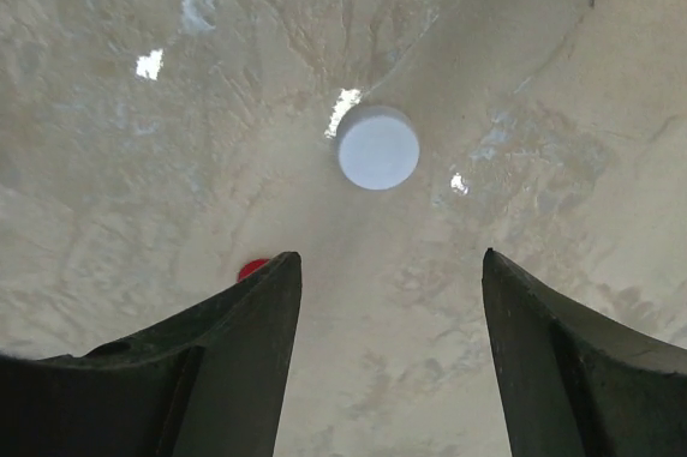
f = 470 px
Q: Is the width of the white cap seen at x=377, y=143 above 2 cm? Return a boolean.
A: true
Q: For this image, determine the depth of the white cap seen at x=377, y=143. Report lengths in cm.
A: approximately 22.1 cm
